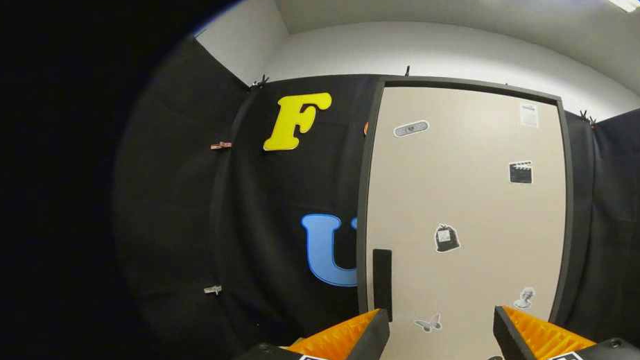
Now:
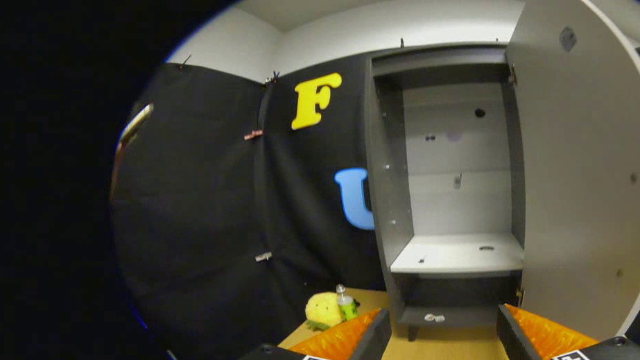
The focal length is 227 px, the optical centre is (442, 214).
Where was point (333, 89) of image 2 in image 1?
[319, 111]
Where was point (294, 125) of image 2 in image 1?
[266, 145]
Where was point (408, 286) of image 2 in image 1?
hidden
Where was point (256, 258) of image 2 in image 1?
[205, 289]
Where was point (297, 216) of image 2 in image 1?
[253, 253]
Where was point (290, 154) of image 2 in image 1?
[256, 179]
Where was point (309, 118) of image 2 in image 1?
[285, 141]
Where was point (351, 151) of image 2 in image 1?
[327, 192]
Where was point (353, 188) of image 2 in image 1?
[322, 237]
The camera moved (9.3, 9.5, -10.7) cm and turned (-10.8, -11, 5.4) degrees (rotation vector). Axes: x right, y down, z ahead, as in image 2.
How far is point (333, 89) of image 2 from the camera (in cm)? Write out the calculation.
Same point in image 1: (319, 111)
Lens distortion: too large to triangulate
Depth by eye ≈ 85.7 cm
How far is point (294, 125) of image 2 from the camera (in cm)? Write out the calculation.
Same point in image 1: (266, 145)
Lens distortion: too large to triangulate
Depth by eye ≈ 87.4 cm
